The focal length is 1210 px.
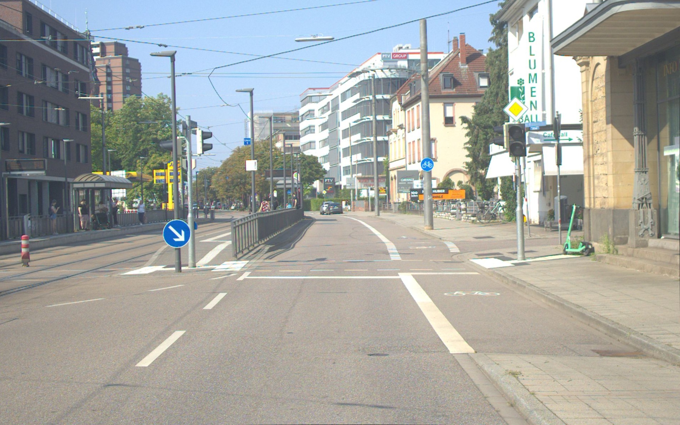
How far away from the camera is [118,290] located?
2220 cm

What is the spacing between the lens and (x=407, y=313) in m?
17.1

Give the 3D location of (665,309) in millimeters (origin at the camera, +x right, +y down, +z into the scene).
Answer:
(4314, 1321, 15970)

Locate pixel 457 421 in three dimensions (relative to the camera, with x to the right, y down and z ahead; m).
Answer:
(0.83, 1.47, 8.45)

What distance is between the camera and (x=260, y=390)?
392 inches

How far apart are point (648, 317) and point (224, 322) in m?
5.36

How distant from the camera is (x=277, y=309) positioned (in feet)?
57.5

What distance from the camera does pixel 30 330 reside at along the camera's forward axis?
14.9 metres

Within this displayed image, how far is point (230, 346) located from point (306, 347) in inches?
31.8

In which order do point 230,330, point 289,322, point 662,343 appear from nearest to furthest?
point 662,343, point 230,330, point 289,322

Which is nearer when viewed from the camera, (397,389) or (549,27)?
(397,389)

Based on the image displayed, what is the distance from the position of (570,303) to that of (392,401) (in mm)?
8667

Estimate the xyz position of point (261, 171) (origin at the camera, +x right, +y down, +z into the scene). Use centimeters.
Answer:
(-229, -110, 3665)

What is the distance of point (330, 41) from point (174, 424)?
45805mm

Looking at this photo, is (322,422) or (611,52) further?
(611,52)

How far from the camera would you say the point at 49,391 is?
32.8 ft

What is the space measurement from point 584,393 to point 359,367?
2628 mm

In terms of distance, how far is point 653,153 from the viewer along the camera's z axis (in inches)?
915

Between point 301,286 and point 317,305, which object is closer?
point 317,305

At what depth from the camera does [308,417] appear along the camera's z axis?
28.5ft

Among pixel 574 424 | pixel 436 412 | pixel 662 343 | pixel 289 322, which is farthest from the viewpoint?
pixel 289 322

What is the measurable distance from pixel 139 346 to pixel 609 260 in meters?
14.2

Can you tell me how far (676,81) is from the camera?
24665mm
